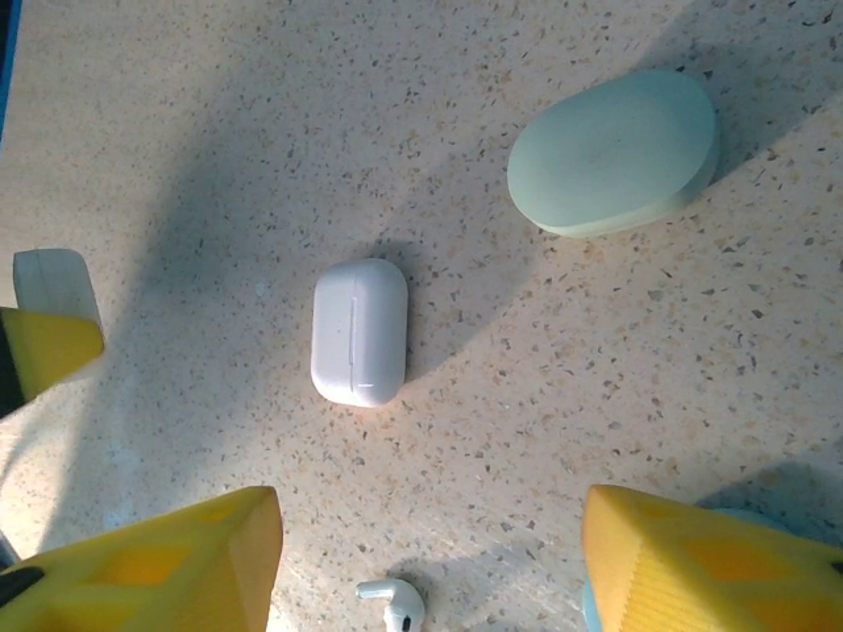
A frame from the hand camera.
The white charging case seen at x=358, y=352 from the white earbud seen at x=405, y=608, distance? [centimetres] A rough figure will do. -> Approximately 10 centimetres.
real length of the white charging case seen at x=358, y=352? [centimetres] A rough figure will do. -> It's about 6 centimetres long.
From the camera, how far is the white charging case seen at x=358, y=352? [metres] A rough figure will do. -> The depth is 0.20 metres.
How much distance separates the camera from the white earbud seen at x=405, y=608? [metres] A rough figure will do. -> Close to 0.19 metres.
